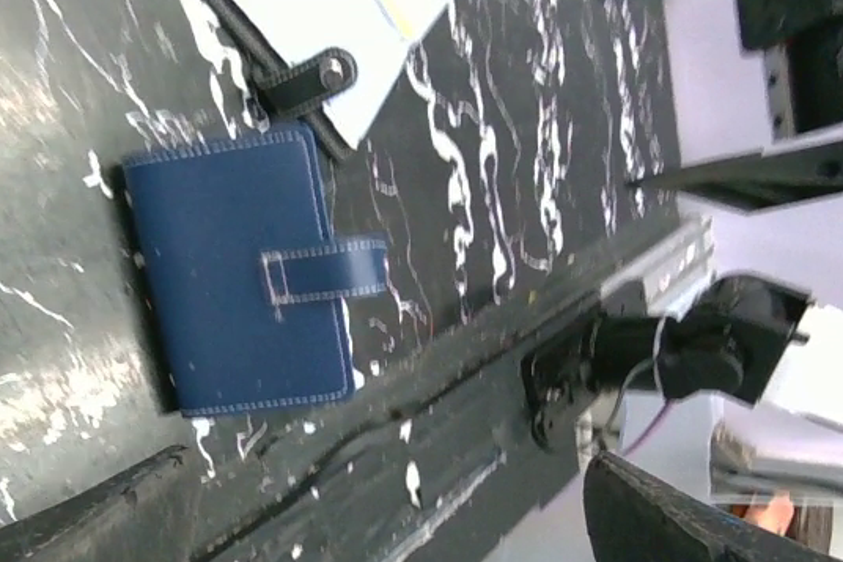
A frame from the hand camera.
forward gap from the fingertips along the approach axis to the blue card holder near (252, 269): 12 cm
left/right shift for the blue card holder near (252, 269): 5 cm to the left
